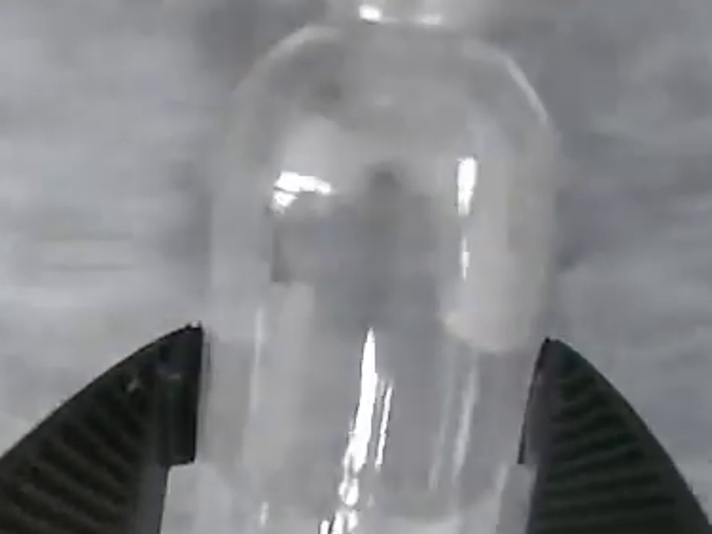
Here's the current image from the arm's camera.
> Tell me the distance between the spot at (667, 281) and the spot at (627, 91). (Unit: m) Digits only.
0.030
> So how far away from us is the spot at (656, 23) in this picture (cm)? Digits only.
12.2
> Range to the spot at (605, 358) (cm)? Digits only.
14.0
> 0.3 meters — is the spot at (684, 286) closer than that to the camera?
Yes.
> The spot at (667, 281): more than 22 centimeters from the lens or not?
No.
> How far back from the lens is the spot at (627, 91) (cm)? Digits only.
12.6
